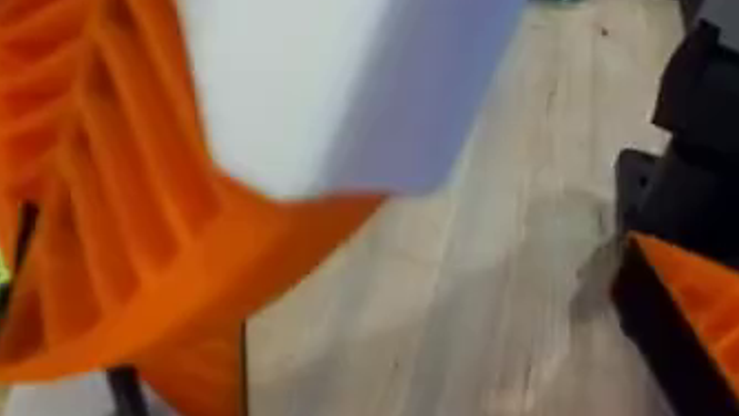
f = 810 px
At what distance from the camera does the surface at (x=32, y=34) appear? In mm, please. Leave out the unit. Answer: 132
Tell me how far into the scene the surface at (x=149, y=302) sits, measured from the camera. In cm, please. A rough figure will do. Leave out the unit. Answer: 11
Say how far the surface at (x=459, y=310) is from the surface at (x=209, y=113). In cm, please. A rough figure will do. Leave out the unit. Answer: 35
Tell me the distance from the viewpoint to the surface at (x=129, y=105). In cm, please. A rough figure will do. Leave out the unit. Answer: 11
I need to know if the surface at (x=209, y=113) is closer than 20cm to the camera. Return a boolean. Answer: True
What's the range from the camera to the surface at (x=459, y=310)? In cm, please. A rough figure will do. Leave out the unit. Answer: 43
